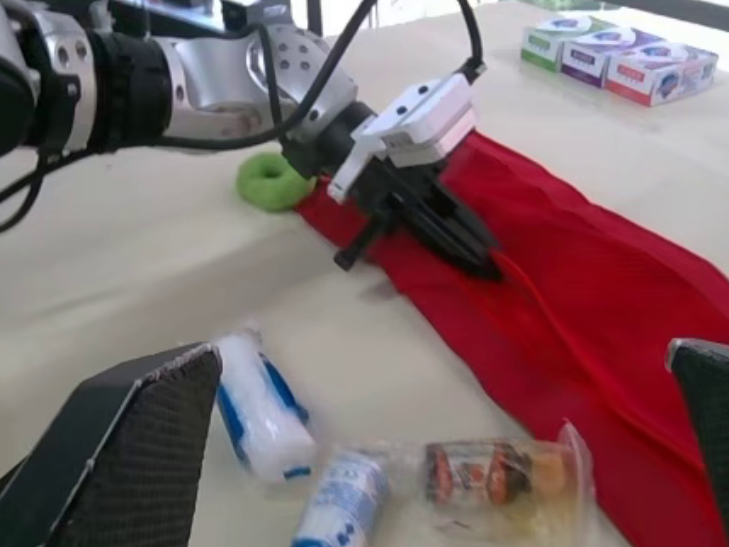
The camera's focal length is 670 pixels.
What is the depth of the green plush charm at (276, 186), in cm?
52.8
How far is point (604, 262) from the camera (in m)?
0.41
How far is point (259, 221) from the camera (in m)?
0.49
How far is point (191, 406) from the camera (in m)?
0.09
